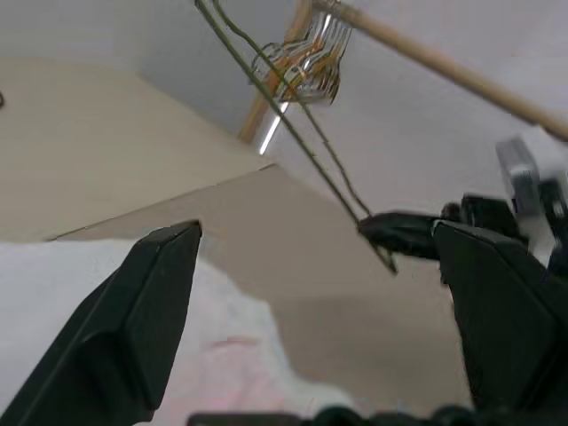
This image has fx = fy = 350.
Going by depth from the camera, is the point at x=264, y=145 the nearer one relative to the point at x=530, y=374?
No
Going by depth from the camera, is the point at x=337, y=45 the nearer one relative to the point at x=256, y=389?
No
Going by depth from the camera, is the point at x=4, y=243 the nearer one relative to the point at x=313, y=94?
Yes
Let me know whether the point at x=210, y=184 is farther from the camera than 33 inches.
No
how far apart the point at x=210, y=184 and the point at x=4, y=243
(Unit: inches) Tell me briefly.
Around 10.9 inches.
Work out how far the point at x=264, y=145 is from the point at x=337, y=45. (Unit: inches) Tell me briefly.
Around 10.0 inches.
